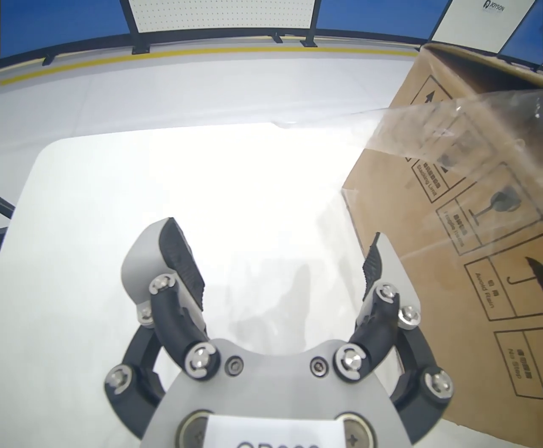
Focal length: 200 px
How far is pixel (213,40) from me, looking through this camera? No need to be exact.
1.7 meters

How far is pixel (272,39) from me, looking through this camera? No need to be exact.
1.8 meters

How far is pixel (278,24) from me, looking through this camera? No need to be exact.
1.7 meters

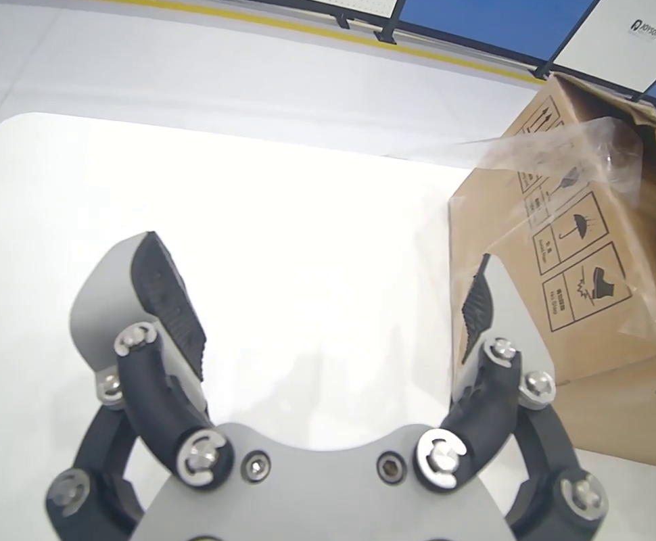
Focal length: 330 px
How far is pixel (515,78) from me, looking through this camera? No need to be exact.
2.4 meters

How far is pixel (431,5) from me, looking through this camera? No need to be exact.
1.9 meters

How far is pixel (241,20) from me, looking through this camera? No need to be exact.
1.6 meters

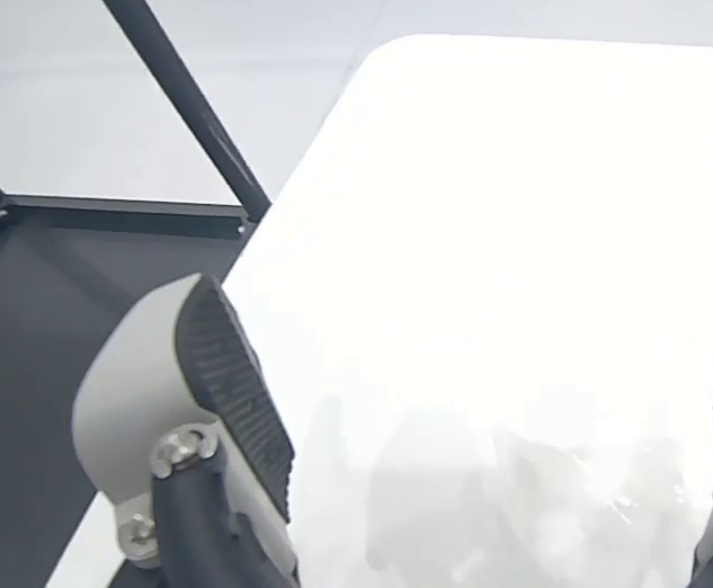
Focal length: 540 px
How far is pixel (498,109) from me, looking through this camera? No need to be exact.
0.3 meters

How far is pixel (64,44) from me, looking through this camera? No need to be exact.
1.7 meters

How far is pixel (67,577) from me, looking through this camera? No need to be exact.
0.2 meters

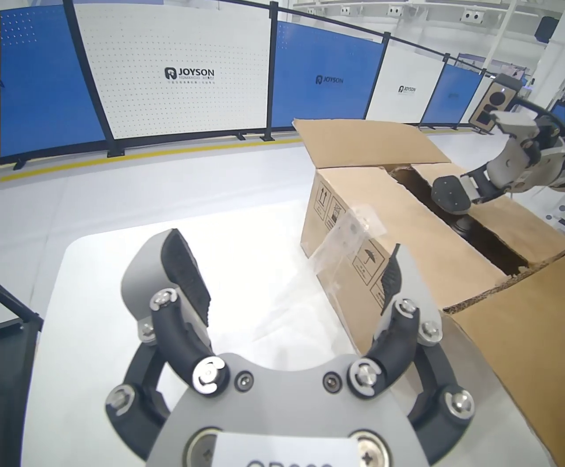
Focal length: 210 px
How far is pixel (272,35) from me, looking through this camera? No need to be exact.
1.8 meters

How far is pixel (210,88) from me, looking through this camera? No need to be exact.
1.9 meters

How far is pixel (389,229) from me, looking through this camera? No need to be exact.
0.2 meters

